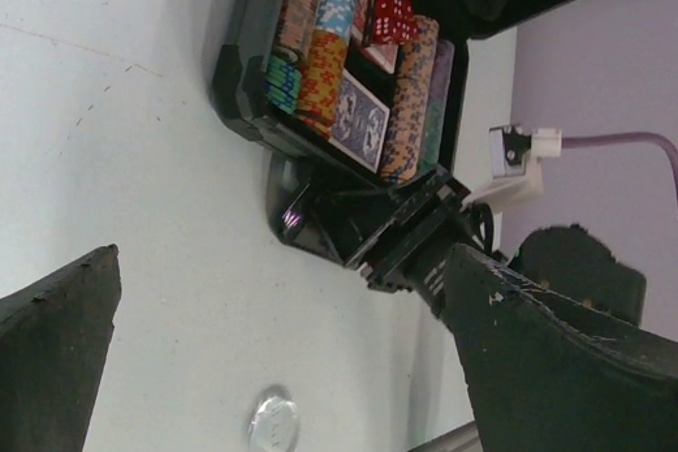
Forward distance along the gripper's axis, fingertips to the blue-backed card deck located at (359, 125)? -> 26.7 cm
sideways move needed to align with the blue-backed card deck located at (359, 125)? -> 6.6 cm right
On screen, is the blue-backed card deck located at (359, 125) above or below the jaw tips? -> above
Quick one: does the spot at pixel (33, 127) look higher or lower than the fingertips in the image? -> higher
